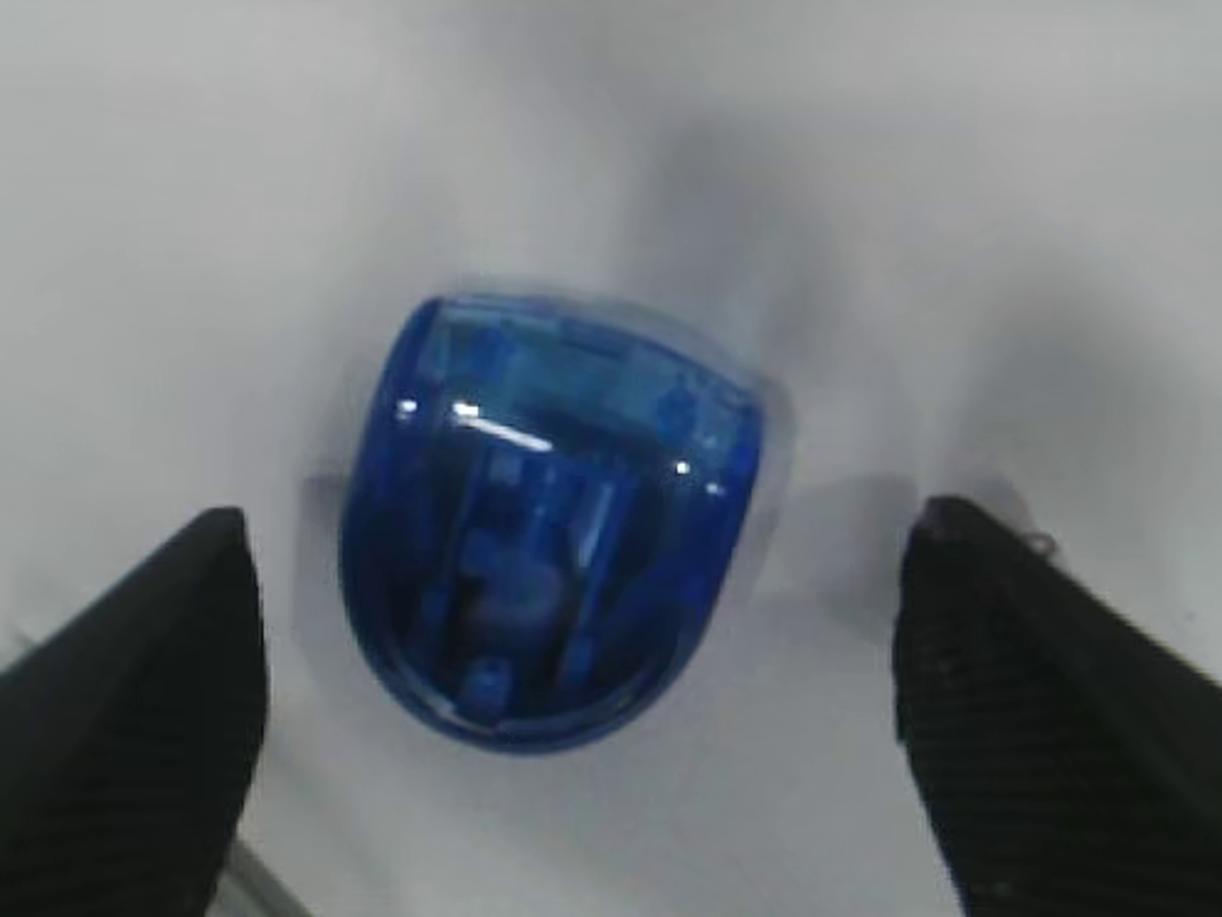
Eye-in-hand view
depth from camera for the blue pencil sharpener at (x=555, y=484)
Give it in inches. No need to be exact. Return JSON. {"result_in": 4}
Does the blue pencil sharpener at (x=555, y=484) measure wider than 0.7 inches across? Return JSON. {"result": true}
